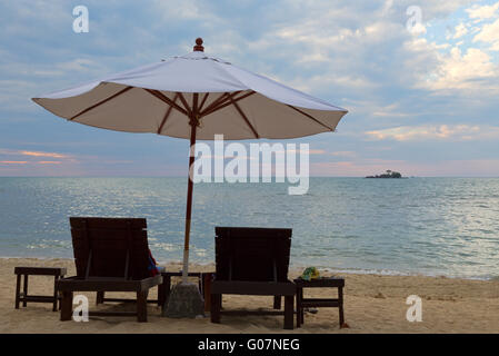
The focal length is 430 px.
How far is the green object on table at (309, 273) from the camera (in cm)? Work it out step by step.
Edges: (300, 276), (319, 275)
Real span ≈ 19.7 cm
Span in pixels = sqrt((319 - 300)^2 + (276 - 275)^2) = 19 px
Depth = focal length * real span / span in pixels = 430 * 19.7 / 19 = 445.8 cm
